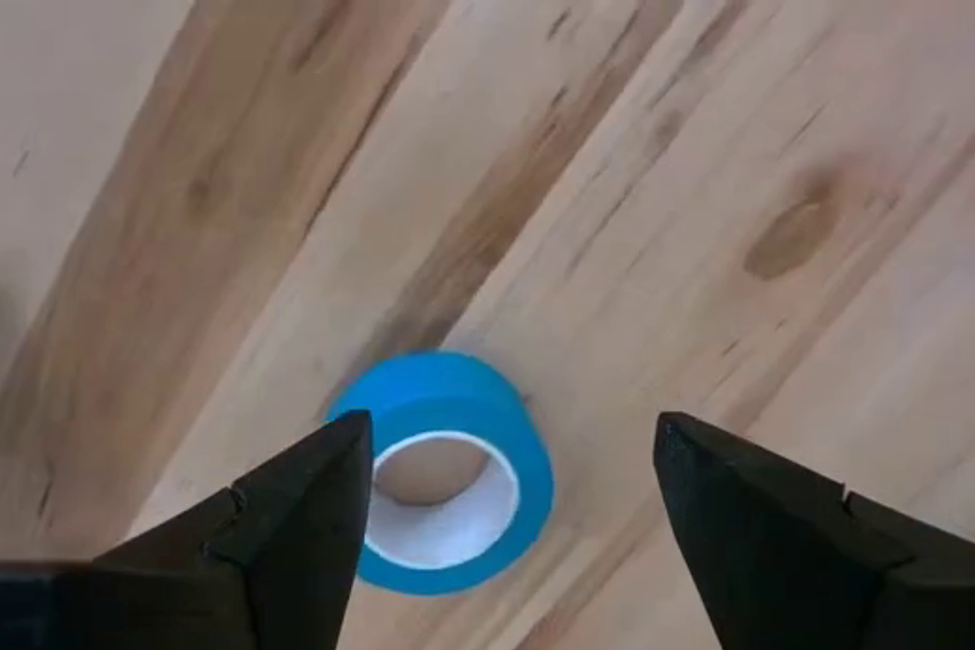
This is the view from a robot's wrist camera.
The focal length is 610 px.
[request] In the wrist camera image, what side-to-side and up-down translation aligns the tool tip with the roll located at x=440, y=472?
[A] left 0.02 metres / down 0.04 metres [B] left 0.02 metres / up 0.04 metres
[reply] A
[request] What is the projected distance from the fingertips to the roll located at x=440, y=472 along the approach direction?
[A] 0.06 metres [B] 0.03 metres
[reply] A
